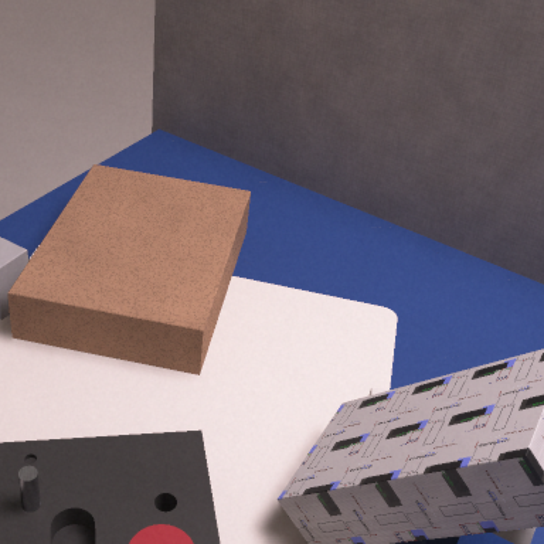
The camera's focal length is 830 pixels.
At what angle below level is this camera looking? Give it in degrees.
37
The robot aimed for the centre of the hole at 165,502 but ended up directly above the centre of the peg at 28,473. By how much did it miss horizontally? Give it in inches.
4
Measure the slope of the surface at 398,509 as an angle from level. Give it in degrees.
90
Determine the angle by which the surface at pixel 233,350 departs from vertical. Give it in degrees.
90
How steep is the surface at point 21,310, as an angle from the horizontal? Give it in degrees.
90
